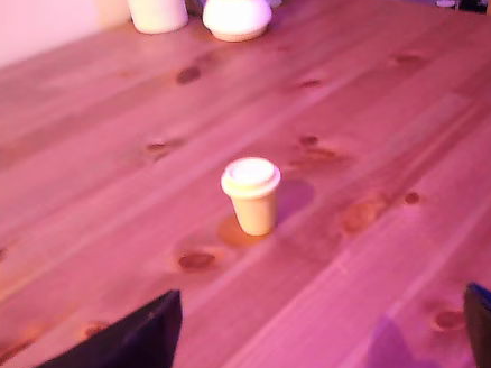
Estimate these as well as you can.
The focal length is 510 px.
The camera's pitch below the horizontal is 36°.
